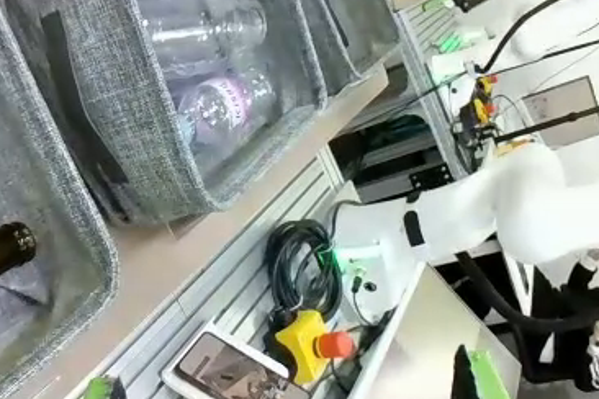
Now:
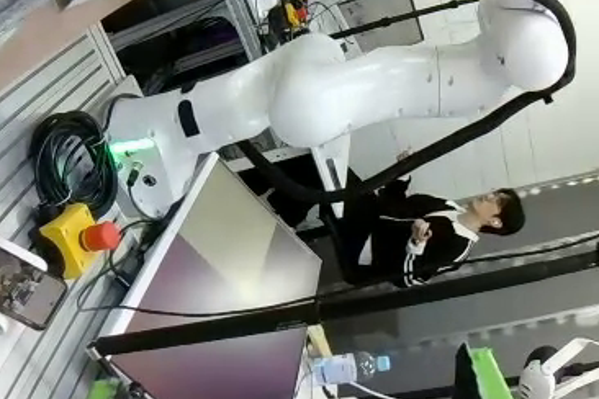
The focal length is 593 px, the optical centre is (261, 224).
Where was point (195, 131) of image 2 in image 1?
[420, 241]
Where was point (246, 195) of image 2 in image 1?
[452, 299]
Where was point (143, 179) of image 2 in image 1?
[364, 285]
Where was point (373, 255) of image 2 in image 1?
[555, 353]
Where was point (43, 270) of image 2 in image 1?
[286, 378]
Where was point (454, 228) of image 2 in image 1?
out of view
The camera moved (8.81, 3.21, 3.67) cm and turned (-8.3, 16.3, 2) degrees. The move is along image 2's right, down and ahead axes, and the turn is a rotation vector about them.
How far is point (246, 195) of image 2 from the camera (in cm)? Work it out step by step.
Same point in image 1: (452, 299)
Lens distortion: too large to triangulate
Depth ≈ 130.1 cm
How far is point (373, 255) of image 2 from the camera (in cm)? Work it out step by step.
Same point in image 1: (555, 353)
Lens distortion: too large to triangulate
Depth ≈ 281.2 cm
